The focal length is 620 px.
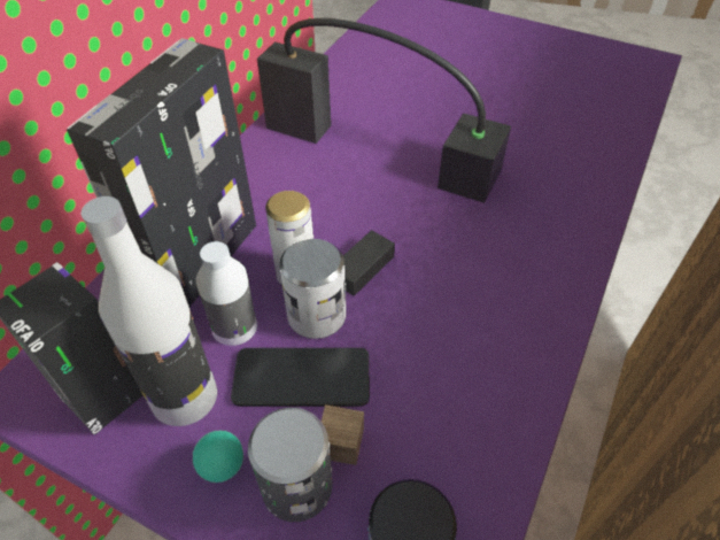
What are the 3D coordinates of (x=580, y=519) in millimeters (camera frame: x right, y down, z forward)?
(543, 616, 1526)

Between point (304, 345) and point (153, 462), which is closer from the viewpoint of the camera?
point (153, 462)

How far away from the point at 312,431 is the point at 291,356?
0.18m

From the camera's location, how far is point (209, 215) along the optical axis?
771mm

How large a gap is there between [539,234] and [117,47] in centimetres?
73.1

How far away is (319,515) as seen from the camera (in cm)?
63.1

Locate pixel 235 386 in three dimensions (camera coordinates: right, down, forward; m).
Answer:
(-0.144, 0.135, 0.718)

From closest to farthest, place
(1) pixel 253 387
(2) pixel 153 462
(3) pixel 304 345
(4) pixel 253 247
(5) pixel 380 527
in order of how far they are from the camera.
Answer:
(5) pixel 380 527 < (2) pixel 153 462 < (1) pixel 253 387 < (3) pixel 304 345 < (4) pixel 253 247

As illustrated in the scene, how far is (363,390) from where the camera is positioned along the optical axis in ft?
2.35

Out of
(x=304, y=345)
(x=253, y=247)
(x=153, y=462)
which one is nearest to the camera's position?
(x=153, y=462)

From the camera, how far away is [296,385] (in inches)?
28.30

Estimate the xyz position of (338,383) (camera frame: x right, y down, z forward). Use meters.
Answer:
(-0.026, 0.132, 0.721)

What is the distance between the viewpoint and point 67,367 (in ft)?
1.97

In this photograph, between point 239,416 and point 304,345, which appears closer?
point 239,416

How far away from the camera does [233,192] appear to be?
0.81m

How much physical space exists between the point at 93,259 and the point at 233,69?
496 mm

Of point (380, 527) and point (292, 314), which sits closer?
point (380, 527)

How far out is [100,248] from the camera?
0.51 metres

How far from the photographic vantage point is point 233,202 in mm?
815

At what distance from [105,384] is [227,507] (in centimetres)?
18.4

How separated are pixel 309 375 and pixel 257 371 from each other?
62mm

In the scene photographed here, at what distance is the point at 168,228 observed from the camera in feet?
2.30

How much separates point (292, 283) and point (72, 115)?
1.756ft
